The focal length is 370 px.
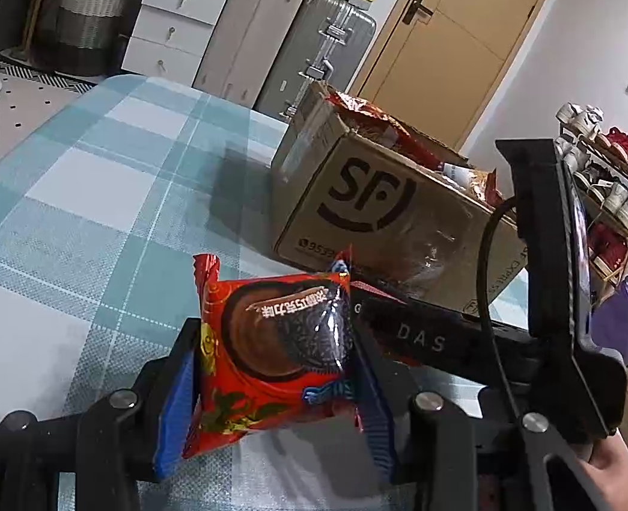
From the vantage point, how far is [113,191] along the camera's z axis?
25.5cm

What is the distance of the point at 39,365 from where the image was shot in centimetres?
13.4

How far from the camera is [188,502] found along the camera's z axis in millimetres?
128

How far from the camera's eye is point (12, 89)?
114.9 centimetres

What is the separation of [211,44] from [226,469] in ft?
6.086

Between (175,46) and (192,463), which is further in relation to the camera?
(175,46)

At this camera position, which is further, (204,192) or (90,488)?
(204,192)

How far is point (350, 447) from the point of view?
0.642 feet

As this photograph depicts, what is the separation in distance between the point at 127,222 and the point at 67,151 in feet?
0.340

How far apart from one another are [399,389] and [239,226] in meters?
0.241

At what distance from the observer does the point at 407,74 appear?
2.547 m

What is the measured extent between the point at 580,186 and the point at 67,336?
232.0 cm

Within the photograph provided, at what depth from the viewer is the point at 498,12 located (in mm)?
2303

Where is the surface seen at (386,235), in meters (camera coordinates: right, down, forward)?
(0.057, -0.016, 0.288)

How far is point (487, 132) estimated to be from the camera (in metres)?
2.936

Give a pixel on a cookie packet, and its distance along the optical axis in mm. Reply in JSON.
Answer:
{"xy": [274, 356], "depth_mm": 105}

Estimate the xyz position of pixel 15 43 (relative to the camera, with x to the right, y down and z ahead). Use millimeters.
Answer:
(-1669, -1190, 1298)
